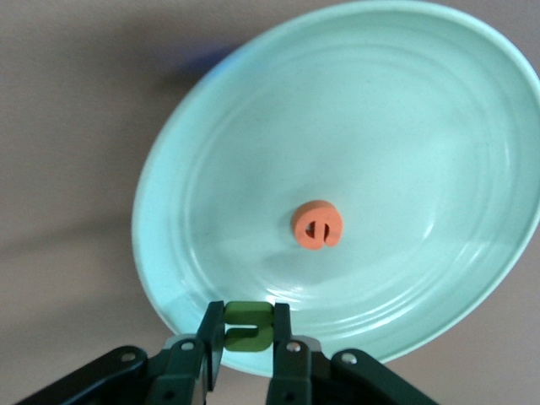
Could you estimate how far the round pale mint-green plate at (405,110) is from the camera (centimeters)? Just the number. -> 15.0
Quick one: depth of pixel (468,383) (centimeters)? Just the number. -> 28.2
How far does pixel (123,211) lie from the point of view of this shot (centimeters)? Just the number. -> 15.8
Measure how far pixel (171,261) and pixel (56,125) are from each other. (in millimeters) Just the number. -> 76
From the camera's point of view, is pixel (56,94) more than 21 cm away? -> No
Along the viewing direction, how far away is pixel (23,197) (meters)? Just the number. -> 0.147
